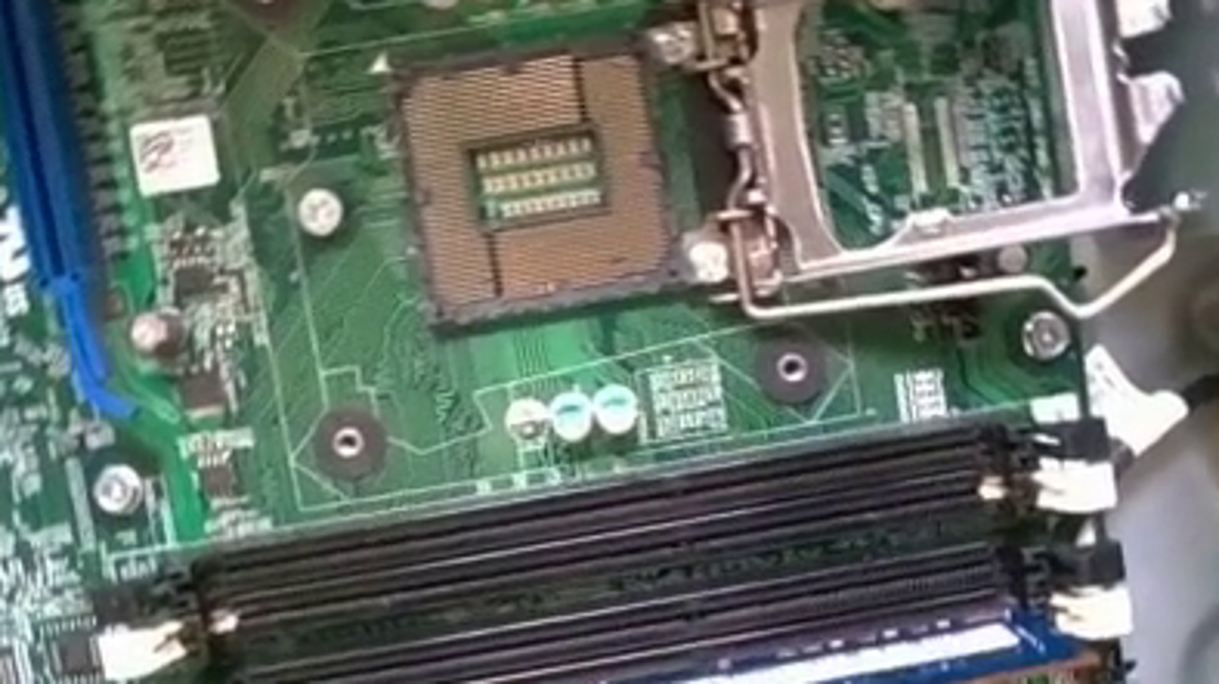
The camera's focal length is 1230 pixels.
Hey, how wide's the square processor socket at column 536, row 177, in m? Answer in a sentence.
The square processor socket at column 536, row 177 is roughly 0.040 m across.
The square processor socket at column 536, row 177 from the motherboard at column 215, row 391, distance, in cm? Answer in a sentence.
From the square processor socket at column 536, row 177 to the motherboard at column 215, row 391 it is 6.3 cm.
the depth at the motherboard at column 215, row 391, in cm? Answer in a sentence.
From where the picture was taken, the motherboard at column 215, row 391 is about 20.1 cm away.
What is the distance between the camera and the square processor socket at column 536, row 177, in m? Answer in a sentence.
From the lens, the square processor socket at column 536, row 177 is about 0.200 m away.
